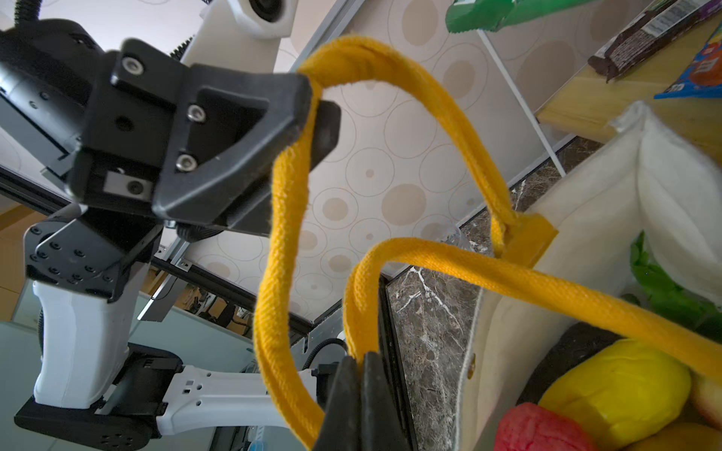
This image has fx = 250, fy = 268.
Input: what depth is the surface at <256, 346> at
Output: 9.1 cm
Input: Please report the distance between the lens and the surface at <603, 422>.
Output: 18.7 cm
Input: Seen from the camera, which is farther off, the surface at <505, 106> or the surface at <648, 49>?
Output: the surface at <505, 106>
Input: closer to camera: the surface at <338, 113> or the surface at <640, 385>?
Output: the surface at <338, 113>
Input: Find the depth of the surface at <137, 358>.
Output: 31.3 cm
